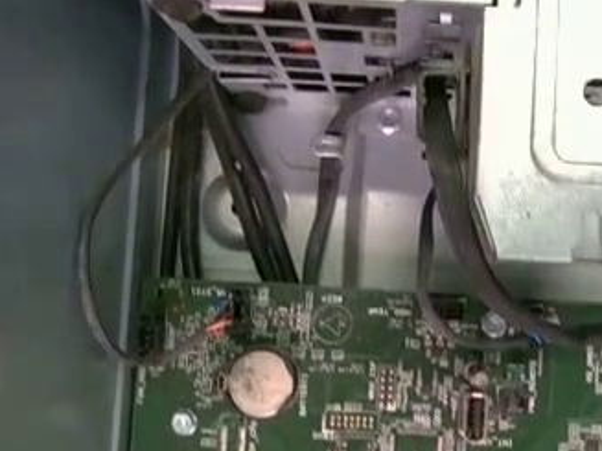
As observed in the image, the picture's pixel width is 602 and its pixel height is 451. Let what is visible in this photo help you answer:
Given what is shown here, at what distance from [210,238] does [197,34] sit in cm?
8.1

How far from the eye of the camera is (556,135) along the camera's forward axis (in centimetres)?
14.4

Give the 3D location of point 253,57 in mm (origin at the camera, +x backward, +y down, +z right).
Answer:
(-208, -46, -13)

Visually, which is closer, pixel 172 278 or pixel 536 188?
pixel 536 188

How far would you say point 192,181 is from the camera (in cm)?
25.2

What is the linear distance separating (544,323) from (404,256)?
0.211 ft

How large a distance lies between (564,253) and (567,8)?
0.166 ft

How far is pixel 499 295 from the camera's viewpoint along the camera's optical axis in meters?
0.166

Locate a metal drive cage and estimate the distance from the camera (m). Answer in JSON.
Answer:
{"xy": [593, 70], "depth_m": 0.143}

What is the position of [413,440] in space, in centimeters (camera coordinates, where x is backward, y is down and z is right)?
(-22.3, 6.7, 3.5)

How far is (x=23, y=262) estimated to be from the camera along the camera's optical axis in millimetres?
165

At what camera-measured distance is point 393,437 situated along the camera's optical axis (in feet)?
0.734

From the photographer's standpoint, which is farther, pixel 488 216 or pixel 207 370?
pixel 207 370

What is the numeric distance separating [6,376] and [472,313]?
130 mm

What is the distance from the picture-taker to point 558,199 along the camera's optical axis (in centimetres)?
14.3

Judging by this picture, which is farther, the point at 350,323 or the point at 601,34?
the point at 350,323

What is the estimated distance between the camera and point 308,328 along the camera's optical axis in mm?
229

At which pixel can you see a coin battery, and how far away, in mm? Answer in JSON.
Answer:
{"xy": [260, 381], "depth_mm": 224}

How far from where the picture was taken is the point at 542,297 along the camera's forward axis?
22.8cm
